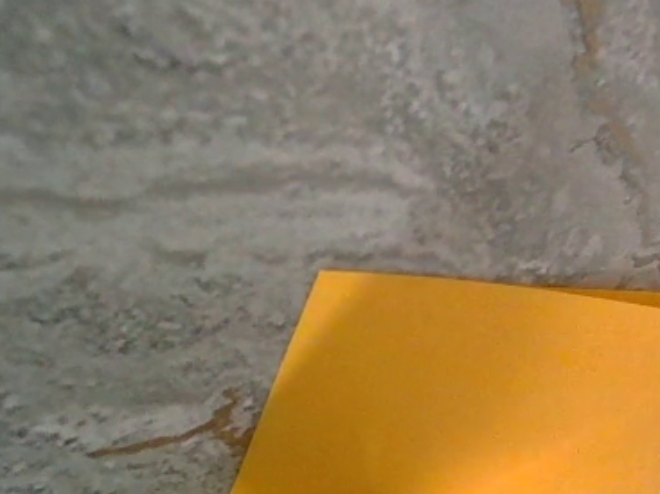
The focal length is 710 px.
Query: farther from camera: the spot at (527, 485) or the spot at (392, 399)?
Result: the spot at (527, 485)
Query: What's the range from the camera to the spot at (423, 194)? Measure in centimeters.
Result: 6.2 cm
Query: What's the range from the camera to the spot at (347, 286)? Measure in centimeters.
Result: 6.3 cm
